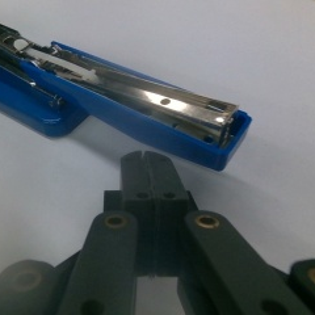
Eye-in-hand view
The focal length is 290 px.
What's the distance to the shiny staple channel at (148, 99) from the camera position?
118 mm, roughly.

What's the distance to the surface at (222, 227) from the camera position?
68 mm, roughly.

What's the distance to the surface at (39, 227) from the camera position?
120 mm, roughly.

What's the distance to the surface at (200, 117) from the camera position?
109 mm, roughly.

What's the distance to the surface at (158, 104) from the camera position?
116 mm, roughly.

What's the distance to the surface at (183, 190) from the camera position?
78 mm, roughly.

